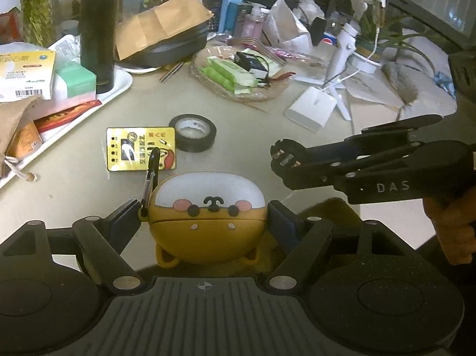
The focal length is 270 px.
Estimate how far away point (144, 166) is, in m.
0.316
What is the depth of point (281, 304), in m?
0.052
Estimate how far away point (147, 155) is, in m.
0.317
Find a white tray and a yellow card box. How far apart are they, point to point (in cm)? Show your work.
White tray: pixel (124, 79), depth ≈ 49.1 cm
Yellow card box: pixel (130, 146), depth ≈ 31.2 cm
Gap across the image ≈ 14.5 cm
Depth gap = 49.1 - 31.2 = 17.9 cm
Distance = sqrt(gap across the image^2 + depth gap^2) = sqrt(14.5^2 + 17.9^2) = 23.0 cm
